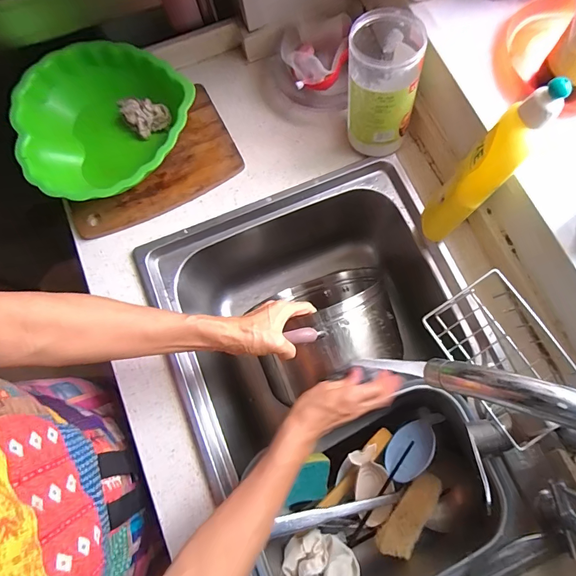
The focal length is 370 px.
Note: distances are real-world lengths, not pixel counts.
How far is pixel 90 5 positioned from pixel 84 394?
0.585 m

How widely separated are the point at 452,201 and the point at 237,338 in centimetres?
33.1

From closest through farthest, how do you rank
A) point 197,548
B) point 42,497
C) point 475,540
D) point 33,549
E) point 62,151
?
point 33,549 < point 42,497 < point 197,548 < point 475,540 < point 62,151

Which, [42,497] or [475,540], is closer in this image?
[42,497]

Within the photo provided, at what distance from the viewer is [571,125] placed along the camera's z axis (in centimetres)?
45.2

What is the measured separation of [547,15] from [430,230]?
34.0 cm

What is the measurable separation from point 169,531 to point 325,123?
65.4cm

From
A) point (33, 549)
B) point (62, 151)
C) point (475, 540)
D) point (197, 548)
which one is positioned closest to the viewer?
point (33, 549)

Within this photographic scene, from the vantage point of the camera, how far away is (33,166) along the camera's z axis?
0.587 m

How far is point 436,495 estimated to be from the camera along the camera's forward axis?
54.2 centimetres

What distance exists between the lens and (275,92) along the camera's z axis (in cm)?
64.0

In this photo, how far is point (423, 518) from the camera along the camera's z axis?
1.730 feet

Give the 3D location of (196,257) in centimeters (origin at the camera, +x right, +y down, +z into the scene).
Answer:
(-14.9, -5.1, 63.2)

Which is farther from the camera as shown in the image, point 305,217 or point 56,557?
point 305,217

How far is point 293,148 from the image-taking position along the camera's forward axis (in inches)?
24.63

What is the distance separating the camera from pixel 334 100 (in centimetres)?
61.1

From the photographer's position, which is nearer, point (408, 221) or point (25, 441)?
point (25, 441)

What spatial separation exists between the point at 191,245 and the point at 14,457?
380 millimetres

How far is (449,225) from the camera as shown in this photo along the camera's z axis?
0.502 m

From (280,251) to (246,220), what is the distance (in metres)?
0.123

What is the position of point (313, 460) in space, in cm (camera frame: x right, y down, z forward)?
(4.2, 26.1, 55.2)

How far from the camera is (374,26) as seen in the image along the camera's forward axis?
0.497 metres

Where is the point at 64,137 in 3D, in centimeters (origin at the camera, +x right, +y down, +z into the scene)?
(-35.4, -24.2, 63.1)
